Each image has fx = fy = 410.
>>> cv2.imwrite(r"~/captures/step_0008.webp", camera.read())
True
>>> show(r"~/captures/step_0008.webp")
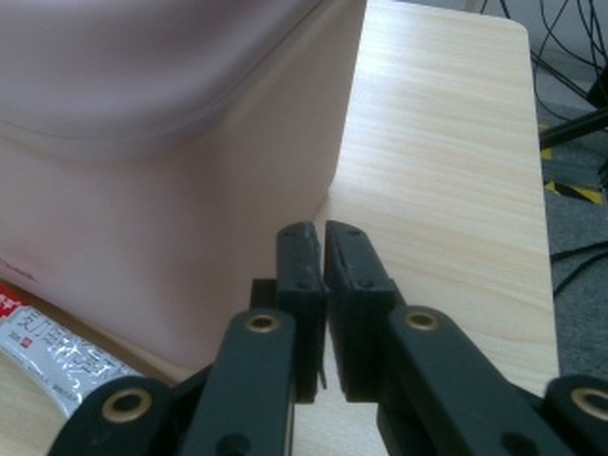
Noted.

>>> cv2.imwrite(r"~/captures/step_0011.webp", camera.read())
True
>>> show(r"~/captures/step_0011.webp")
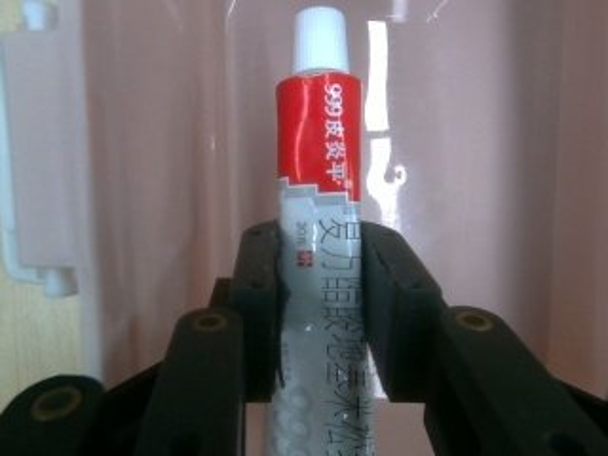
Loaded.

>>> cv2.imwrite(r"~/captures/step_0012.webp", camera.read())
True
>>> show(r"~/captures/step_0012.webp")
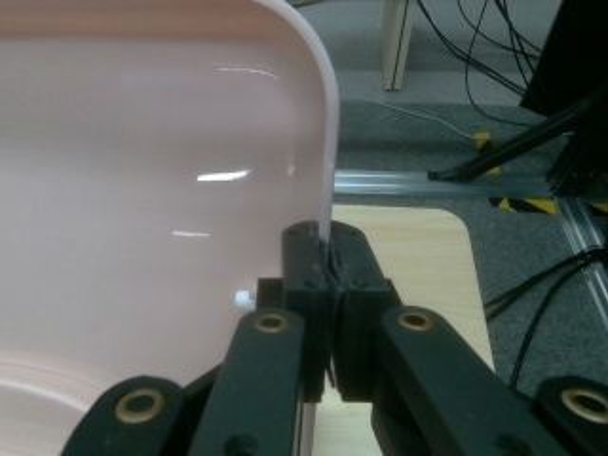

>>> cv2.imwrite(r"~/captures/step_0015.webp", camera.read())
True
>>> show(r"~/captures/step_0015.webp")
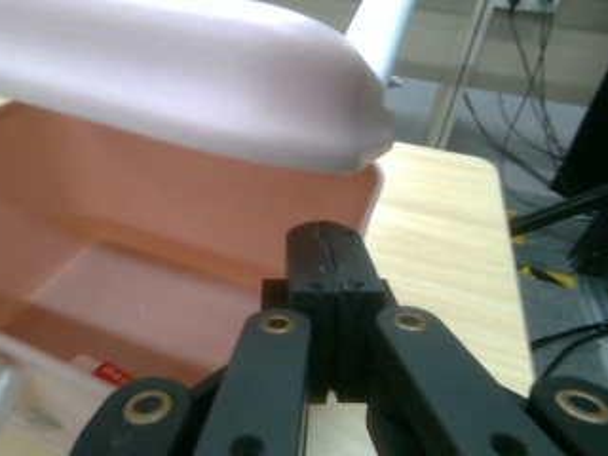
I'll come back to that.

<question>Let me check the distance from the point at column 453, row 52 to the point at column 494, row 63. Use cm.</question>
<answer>It comes to 14.0 cm.</answer>
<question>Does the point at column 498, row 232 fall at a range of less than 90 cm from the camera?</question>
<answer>Yep</answer>
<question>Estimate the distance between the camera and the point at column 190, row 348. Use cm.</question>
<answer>The camera is 26.1 cm from the point at column 190, row 348.</answer>
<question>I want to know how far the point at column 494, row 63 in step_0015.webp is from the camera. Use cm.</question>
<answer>The depth is 139.9 cm.</answer>
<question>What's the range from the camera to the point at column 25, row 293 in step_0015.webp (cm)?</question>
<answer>26.9 cm from the camera.</answer>
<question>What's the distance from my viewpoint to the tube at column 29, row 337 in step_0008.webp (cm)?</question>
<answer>That's 15.8 cm.</answer>
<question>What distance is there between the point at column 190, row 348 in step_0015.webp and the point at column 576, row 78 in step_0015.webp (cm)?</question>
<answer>About 153.0 cm.</answer>
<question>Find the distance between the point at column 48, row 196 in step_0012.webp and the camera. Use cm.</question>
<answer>The camera is 17.7 cm from the point at column 48, row 196 in step_0012.webp.</answer>
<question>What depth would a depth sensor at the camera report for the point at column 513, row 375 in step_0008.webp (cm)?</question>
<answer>About 18.1 cm from the camera.</answer>
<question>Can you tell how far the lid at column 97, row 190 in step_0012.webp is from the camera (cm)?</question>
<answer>Its depth is about 17.4 cm.</answer>
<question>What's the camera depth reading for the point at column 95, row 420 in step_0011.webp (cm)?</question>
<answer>Looks like 5.2 cm.</answer>
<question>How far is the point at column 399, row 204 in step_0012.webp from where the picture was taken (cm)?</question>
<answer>The point at column 399, row 204 in step_0012.webp sits about 118.5 cm away.</answer>
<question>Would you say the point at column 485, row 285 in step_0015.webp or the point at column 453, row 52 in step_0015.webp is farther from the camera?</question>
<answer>The more distant is the point at column 453, row 52 in step_0015.webp.</answer>
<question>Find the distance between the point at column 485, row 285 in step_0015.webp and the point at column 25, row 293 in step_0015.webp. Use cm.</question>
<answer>That's roughly 33.4 cm.</answer>
